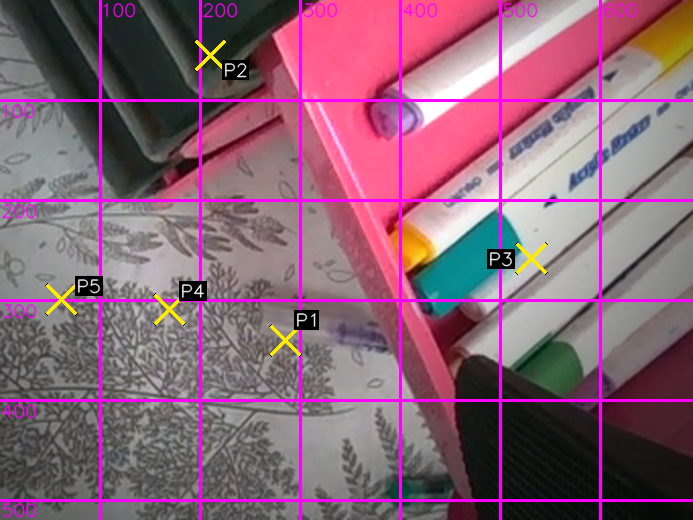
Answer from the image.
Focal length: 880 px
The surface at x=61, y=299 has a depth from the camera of 302 millimetres.
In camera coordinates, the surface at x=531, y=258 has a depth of 233 millimetres.
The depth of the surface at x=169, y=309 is 317 millimetres.
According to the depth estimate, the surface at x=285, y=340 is 332 millimetres from the camera.
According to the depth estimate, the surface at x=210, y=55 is 167 millimetres from the camera.
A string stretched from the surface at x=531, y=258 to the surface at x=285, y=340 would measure 125 millimetres.
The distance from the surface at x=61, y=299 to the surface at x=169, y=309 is 39 millimetres.
